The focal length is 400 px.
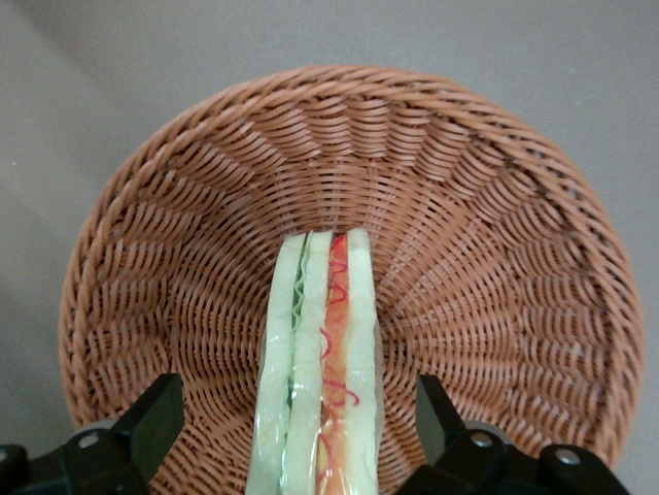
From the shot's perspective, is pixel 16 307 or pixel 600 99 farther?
pixel 16 307

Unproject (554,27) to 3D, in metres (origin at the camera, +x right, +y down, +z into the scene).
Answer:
(0.125, -0.127, 0.223)

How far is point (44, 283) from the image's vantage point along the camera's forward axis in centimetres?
26.0

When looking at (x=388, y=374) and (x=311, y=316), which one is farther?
(x=388, y=374)

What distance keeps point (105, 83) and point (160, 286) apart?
0.127 metres

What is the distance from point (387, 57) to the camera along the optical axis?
0.754ft

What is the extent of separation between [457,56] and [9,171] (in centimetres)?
28.3

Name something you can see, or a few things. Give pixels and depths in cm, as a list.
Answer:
- pale triangular sandwich (319, 361): 17.2 cm

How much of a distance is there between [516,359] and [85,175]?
29.0cm

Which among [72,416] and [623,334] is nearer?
[623,334]

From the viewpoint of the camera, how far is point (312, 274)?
0.197 metres

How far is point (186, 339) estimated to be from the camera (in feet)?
0.813

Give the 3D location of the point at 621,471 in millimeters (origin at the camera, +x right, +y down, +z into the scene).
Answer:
(190, 144, 262)

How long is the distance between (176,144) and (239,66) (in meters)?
0.077

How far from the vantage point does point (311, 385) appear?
16.7 cm

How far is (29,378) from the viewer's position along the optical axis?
272mm

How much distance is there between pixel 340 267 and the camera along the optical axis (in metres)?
0.196

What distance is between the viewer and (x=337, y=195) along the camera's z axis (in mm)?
227
